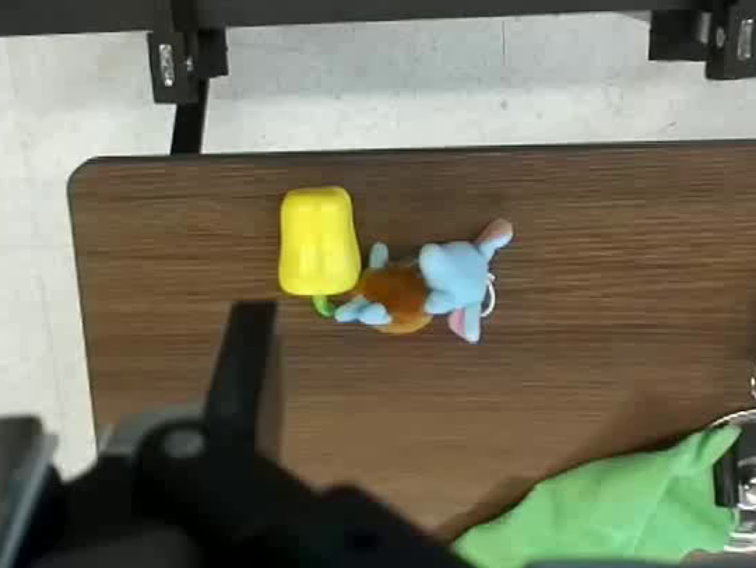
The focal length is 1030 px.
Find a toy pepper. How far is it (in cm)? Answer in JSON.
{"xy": [317, 239], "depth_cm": 51.0}
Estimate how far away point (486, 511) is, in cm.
64.3
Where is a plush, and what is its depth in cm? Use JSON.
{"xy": [454, 274], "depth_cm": 54.0}
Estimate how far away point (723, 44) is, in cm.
46.3
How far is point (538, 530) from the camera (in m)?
0.626
